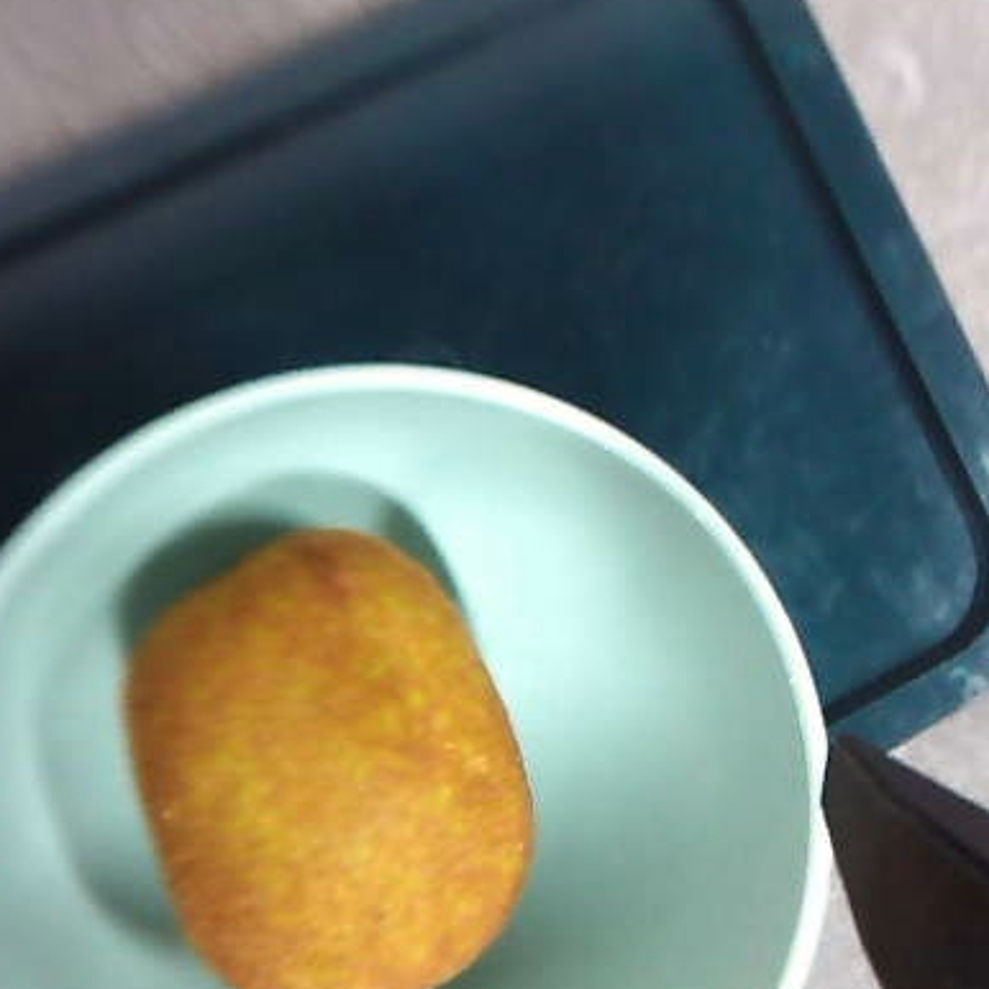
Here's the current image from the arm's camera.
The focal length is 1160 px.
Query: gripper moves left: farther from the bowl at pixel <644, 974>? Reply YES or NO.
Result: YES.
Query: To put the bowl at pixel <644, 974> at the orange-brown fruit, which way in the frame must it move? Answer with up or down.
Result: Up.
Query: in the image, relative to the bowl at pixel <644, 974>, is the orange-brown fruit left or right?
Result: Left.
